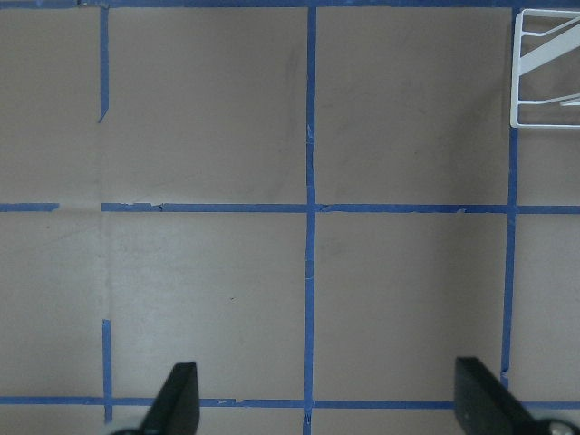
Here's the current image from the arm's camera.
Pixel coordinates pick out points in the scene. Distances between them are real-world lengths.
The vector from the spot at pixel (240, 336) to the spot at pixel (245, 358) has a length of 0.027 meters.
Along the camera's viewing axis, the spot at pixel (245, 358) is 0.513 meters out.
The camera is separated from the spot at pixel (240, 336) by 0.512 meters.
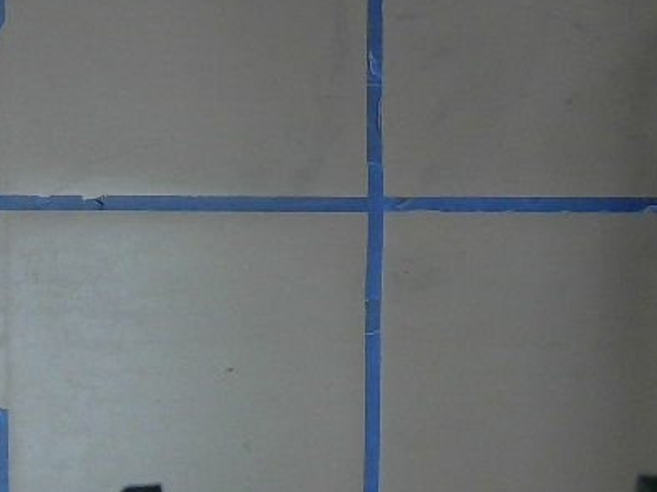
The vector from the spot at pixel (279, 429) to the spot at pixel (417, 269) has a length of 0.140 meters.
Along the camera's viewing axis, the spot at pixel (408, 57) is 0.490 meters out.
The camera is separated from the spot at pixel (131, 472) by 0.520 meters.
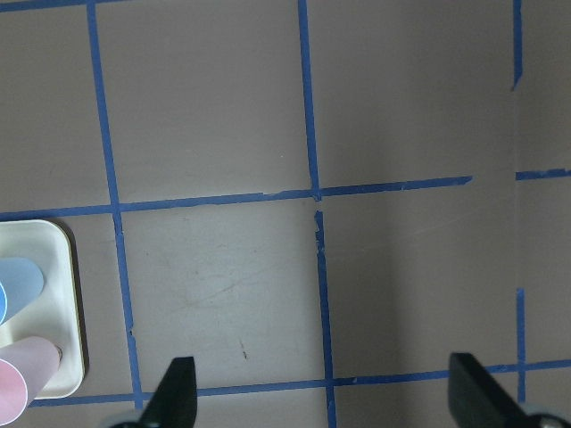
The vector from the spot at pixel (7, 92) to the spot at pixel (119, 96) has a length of 0.132 meters.
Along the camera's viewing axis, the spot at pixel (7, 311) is 0.423 meters out.
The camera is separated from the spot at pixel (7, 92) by 0.480 meters.
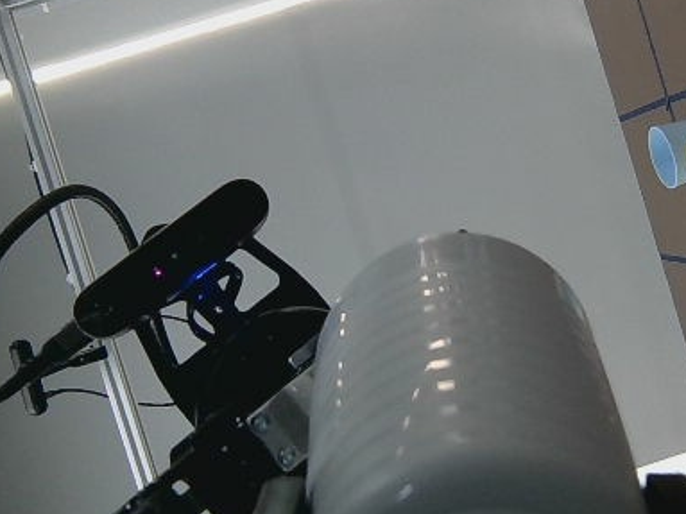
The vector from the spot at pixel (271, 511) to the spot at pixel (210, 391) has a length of 0.175 meters.
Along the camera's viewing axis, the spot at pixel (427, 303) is 0.166 meters out.
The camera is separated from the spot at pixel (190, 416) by 0.334 meters.
